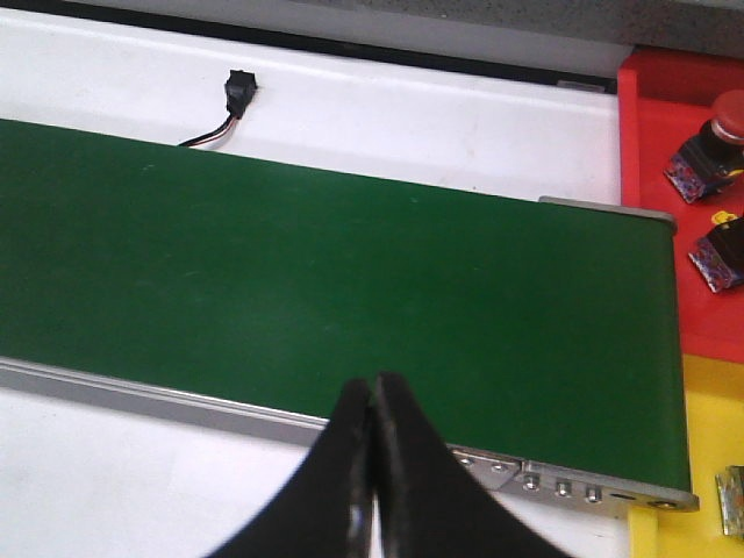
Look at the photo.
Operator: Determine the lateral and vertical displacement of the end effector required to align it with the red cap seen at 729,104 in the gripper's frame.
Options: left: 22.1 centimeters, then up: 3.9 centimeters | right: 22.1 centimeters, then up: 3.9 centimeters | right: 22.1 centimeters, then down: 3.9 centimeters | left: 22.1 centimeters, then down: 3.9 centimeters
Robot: right: 22.1 centimeters, then up: 3.9 centimeters
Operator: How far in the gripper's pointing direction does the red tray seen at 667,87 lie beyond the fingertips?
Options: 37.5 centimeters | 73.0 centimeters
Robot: 37.5 centimeters
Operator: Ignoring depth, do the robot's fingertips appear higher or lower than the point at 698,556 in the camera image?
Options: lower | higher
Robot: higher
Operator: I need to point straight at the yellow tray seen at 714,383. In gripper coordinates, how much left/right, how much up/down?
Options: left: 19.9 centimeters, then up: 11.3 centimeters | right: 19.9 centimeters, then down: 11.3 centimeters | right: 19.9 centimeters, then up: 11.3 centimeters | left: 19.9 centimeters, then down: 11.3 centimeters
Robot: right: 19.9 centimeters, then down: 11.3 centimeters
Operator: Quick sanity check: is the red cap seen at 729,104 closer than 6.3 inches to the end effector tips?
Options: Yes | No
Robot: No
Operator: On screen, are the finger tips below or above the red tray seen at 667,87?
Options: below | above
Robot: below
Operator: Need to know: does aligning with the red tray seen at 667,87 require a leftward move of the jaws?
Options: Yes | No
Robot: No
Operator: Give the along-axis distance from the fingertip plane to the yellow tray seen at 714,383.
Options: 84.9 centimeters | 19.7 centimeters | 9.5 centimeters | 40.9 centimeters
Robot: 19.7 centimeters
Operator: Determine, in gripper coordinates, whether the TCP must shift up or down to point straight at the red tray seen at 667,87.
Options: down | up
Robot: up
